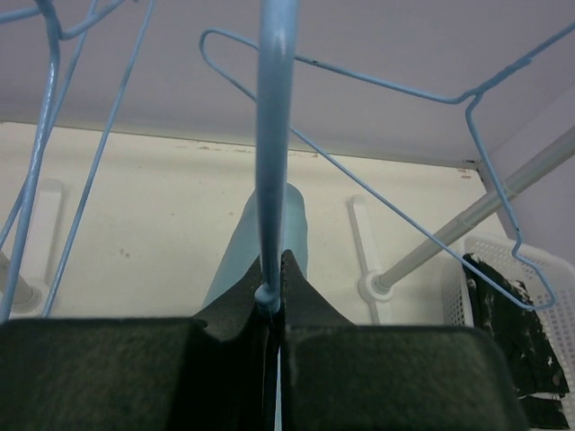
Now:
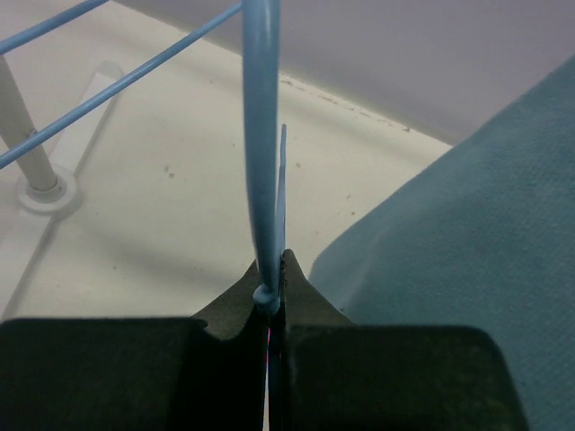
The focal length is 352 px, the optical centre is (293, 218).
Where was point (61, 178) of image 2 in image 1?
[35, 288]
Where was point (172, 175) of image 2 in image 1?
[127, 255]
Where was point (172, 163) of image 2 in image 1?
[125, 245]
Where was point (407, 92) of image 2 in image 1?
[305, 125]
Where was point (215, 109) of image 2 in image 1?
[148, 188]
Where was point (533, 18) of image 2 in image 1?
[373, 53]
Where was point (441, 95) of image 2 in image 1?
[332, 121]
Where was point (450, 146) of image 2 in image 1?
[355, 157]
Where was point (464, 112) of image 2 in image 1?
[356, 128]
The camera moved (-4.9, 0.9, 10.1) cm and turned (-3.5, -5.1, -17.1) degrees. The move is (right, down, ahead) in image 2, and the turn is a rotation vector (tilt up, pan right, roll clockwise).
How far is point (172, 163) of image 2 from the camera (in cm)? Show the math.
In image 1: (125, 245)
Lens distortion: small
Without the rotation = (125, 245) rotated by (3.5, 5.1, 17.1) degrees = (164, 179)
Shift in y = 179 - 163 = 16 px
Pixels from centre = 179 - 218 = -39 px
Depth = (focal length * move down - pixels from centre * move ahead) / shift = (352 * 0.9 - (-39) * 10.1) / 16 = (316.8 - (-393.9)) / 16 = 710.7 / 16 = 44.4 cm
